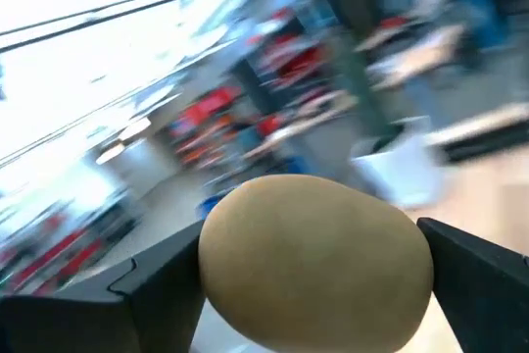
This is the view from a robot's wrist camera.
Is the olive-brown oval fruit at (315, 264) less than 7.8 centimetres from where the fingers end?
yes
